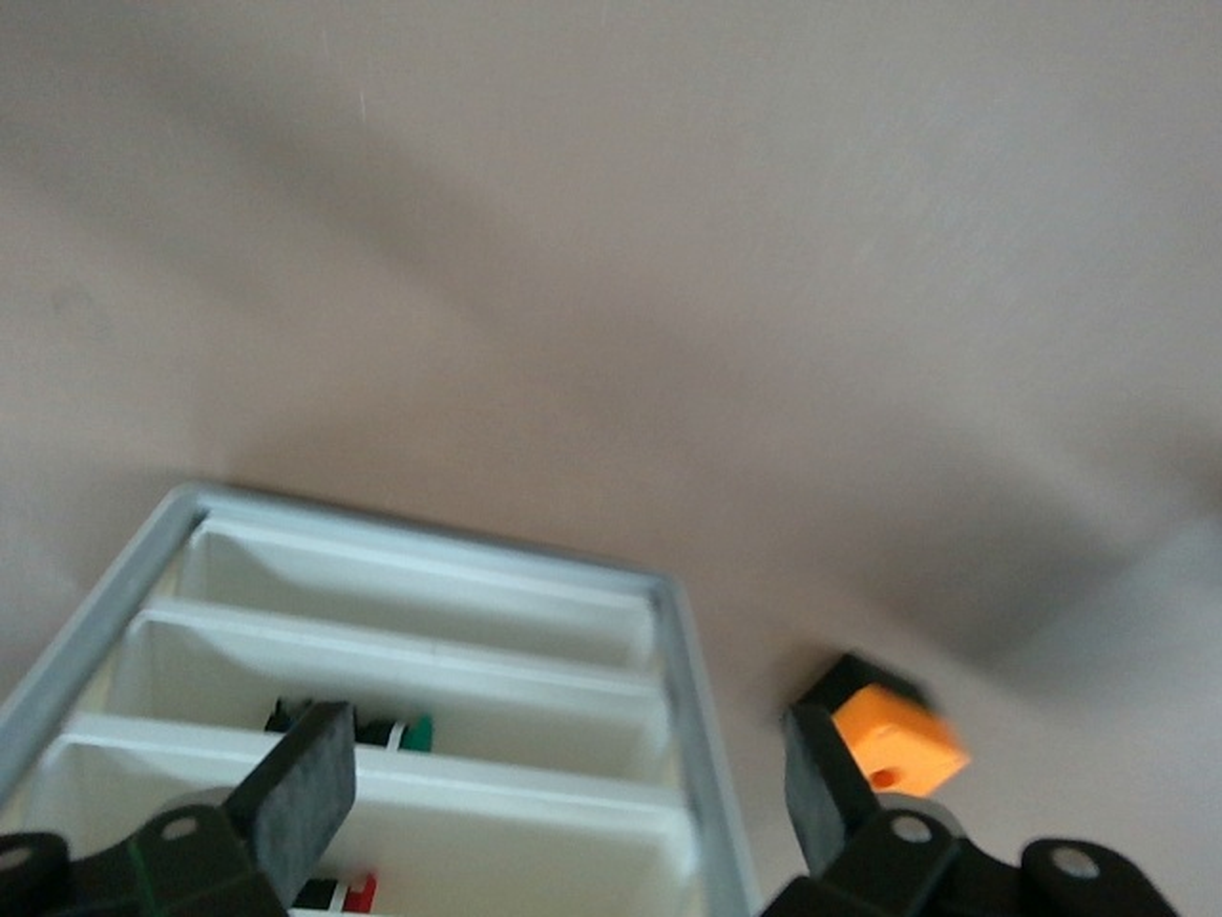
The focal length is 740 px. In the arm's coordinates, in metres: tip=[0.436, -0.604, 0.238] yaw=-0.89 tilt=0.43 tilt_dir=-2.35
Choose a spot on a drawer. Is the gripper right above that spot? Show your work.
Drawer: at (380, 660)
Spot straight below the gripper: (570, 353)
Offset right in the image ~ -0.096 m
Offset up in the image ~ -0.117 m
Image right, in the arm's axes = (cos(yaw), sin(yaw)) = (cos(-0.89), sin(-0.89)) = (0.629, -0.777)
Image up, in the arm's axes = (-sin(yaw), cos(yaw)) = (0.777, 0.629)
Move = offset right * image right + offset up * image up = -0.096 * (0.629, -0.777) + (-0.117) * (0.777, 0.629) = (-0.151, 0.001) m
New position = tip + move = (0.436, -0.604) + (-0.151, 0.001) = (0.285, -0.603) m
Distance to move = sqrt((-0.151)**2 + 0.001**2) = 0.151 m
Lined up (within 0.02 m)? 0.151 >= 0.02, so no
